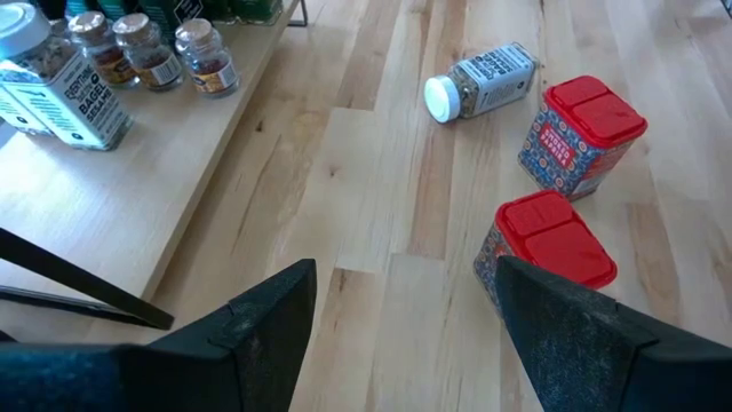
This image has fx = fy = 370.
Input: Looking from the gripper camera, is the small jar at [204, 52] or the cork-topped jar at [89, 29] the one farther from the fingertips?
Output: the cork-topped jar
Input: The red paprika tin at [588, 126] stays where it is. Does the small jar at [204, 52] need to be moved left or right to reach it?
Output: right
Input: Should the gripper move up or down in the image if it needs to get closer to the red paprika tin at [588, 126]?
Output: up
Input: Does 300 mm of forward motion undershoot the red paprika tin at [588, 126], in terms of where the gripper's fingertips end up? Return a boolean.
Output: false
